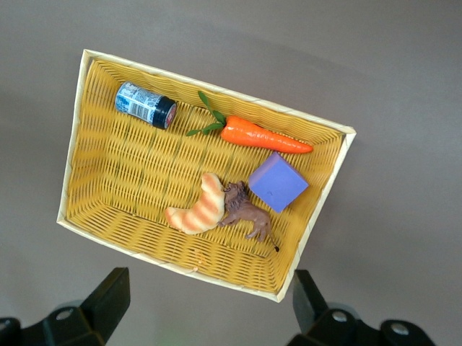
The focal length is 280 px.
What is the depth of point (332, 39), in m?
0.410
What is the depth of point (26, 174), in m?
0.502
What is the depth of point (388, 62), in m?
0.410
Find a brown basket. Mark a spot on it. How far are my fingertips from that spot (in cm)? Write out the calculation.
Where the fingertips would meet: pixel (214, 275), depth ≈ 16.4 cm
Brown basket: pixel (131, 169), depth ≈ 48.1 cm
Ahead = object depth - fingertip depth = 48.1 - 16.4 = 31.7 cm
Right of the fingertips ≈ -16.5 cm
Down from the fingertips ≈ -6.7 cm
Total distance = sqrt(ahead^2 + right^2 + down^2) = sqrt(31.7^2 + (-16.5)^2 + (-6.7)^2) = 36.4 cm
